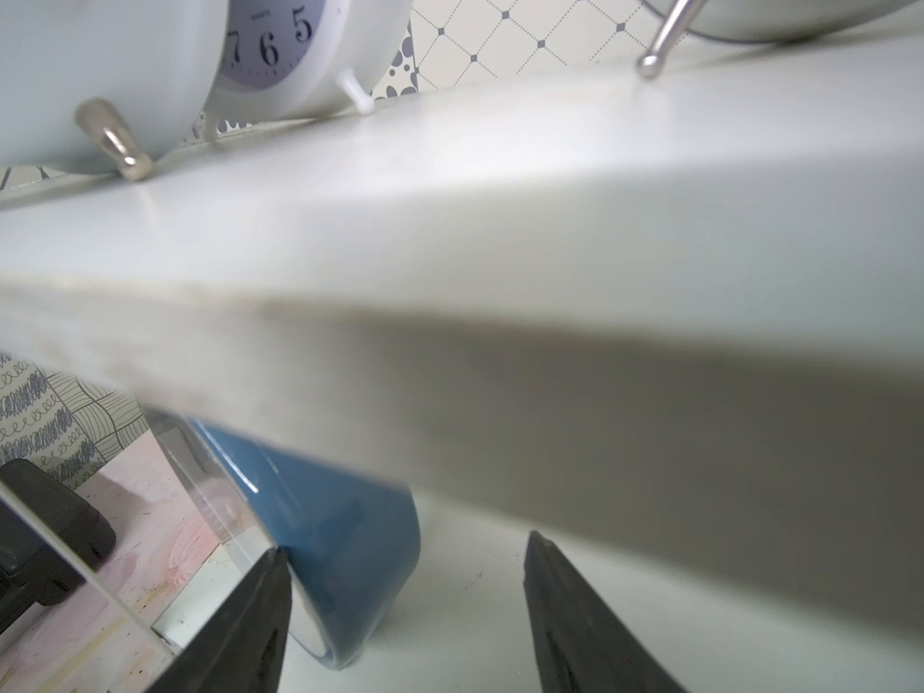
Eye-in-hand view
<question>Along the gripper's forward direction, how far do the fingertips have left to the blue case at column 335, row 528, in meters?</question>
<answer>approx. 0.006 m</answer>
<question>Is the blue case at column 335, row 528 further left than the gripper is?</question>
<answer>yes</answer>
